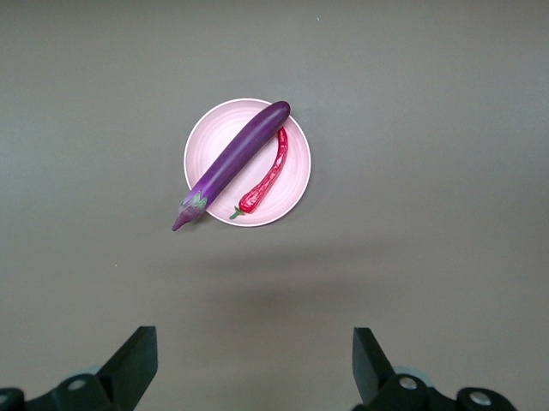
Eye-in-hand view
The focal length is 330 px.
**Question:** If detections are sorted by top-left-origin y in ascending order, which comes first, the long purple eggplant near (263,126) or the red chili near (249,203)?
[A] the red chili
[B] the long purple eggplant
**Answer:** [B]

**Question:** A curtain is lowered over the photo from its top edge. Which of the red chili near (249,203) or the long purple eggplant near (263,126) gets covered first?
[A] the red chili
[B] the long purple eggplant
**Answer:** [B]

